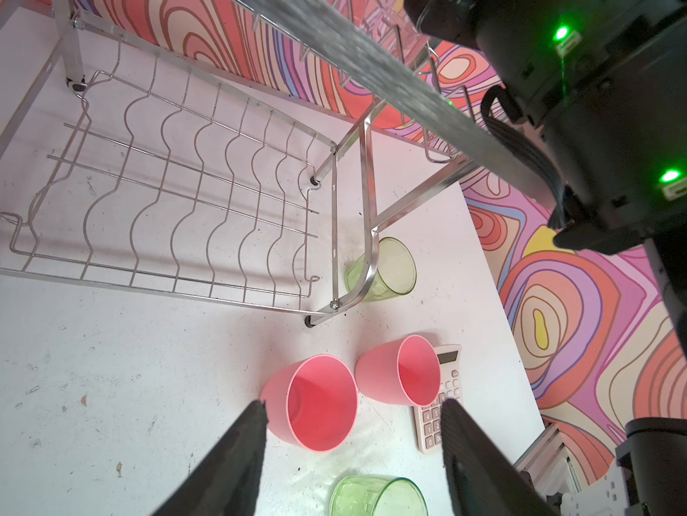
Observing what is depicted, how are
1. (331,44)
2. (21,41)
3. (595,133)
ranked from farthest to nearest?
1. (21,41)
2. (595,133)
3. (331,44)

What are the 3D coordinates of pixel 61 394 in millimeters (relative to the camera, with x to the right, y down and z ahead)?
(-241, 109, 257)

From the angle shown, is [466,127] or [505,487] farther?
[466,127]

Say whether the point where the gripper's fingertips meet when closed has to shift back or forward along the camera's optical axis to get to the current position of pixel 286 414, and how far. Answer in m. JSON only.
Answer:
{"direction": "forward", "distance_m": 0.162}

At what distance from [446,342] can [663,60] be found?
534 mm

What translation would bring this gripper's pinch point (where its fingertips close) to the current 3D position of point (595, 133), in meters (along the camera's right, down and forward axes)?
(0.091, -0.093, 0.008)

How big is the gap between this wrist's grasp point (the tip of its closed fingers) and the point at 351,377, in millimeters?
221

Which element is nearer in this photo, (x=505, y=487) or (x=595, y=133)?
(x=505, y=487)

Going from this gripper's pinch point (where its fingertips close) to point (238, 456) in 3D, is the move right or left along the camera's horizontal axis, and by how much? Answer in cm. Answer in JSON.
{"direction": "left", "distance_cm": 2.9}

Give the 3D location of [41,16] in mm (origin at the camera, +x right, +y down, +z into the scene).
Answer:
(-350, -262, 344)

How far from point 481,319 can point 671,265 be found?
59.4cm

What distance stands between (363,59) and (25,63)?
1.447 ft

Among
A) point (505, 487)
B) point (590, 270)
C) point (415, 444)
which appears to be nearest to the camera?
point (505, 487)

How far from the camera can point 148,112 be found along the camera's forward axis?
37.7 cm

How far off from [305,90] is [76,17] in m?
0.353

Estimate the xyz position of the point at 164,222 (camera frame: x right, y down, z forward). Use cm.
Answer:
(-20.9, -4.0, 34.5)

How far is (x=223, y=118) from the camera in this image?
43.9 centimetres

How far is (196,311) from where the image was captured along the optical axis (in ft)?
1.097

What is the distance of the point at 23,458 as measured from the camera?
23.6cm

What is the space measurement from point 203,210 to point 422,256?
42.6cm

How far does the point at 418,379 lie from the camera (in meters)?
0.393

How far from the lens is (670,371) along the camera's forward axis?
537 millimetres

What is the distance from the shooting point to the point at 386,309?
50.4 centimetres

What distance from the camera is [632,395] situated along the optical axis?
1.913ft

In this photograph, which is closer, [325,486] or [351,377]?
[351,377]

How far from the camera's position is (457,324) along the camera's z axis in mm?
604

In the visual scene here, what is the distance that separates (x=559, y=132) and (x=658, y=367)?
73.8 centimetres
